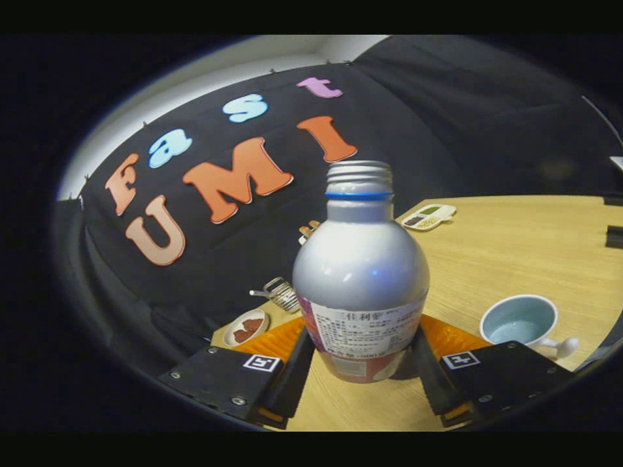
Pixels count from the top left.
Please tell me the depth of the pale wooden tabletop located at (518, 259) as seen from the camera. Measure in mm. 194
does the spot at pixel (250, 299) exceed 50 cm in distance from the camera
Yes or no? yes
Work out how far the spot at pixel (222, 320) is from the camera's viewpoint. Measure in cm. 71
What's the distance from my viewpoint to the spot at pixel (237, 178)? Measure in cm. 63
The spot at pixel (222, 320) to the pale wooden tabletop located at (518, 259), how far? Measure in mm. 890
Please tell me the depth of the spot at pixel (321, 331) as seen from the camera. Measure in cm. 9
